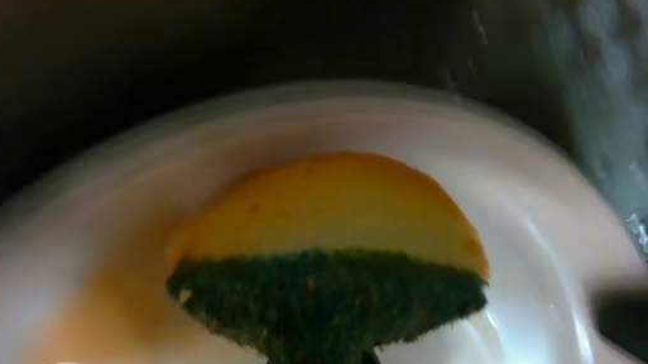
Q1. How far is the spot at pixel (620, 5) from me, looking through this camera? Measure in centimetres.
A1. around 12.2 centimetres

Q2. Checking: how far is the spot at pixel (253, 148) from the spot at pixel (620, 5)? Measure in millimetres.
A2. around 119 millimetres

